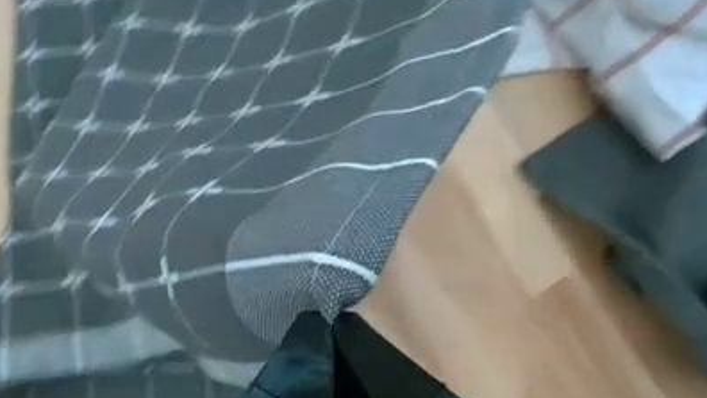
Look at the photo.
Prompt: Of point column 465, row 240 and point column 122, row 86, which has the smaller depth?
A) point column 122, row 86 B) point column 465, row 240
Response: A

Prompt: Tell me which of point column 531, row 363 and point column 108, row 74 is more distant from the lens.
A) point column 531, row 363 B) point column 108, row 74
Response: A

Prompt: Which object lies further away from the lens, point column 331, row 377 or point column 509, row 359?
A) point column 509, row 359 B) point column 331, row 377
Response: A

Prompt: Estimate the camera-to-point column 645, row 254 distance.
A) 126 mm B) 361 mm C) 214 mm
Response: B

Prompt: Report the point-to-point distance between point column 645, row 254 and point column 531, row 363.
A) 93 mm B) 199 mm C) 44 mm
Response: A

